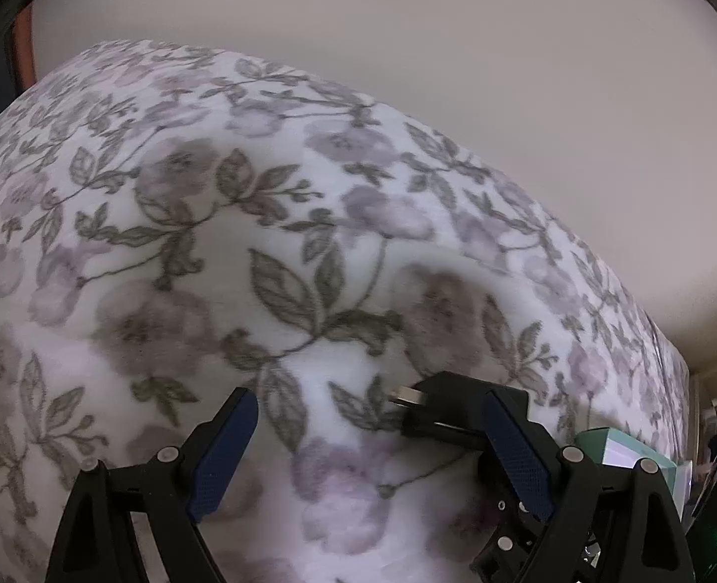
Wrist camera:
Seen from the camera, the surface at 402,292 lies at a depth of 182 mm.
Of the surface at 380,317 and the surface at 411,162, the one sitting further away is the surface at 411,162.
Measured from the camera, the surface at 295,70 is 272 mm away.
